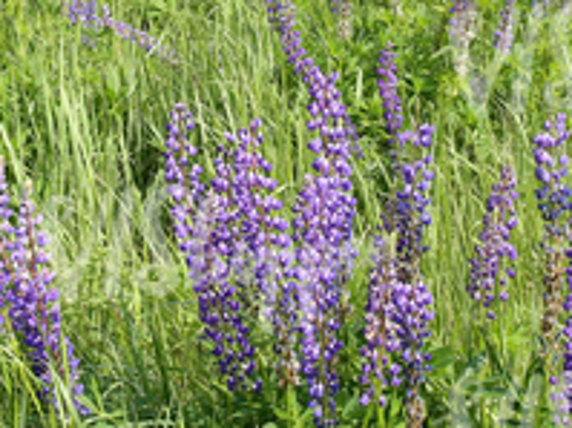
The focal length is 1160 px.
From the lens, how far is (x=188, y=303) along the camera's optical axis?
7.57 feet

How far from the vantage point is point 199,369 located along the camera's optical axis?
84.1 inches

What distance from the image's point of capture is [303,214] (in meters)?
1.82

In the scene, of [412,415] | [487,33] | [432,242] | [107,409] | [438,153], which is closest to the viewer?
[412,415]

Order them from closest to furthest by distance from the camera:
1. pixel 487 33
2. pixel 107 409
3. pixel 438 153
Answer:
pixel 107 409, pixel 438 153, pixel 487 33

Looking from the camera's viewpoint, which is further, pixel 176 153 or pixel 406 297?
pixel 176 153

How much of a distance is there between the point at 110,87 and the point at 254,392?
172 cm

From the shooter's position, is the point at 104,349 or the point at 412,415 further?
the point at 104,349

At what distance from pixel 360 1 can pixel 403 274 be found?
8.69 ft

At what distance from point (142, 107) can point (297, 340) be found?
1.87 metres

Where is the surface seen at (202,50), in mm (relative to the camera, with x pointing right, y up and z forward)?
(-275, 535, 3782)

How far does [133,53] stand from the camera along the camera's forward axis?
373 centimetres

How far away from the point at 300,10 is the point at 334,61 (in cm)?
74

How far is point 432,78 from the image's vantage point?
3.67 meters

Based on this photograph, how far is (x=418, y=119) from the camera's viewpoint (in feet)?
11.9

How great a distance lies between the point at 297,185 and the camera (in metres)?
2.94

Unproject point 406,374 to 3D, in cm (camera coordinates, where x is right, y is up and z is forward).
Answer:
(18, -25, 180)

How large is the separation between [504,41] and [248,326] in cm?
213

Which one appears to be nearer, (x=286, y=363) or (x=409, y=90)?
(x=286, y=363)

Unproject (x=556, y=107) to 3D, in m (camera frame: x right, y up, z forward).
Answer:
(0.80, 0.32, 3.62)

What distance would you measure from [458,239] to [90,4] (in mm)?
1929

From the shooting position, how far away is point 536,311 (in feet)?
7.73

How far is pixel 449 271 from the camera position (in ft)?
8.20
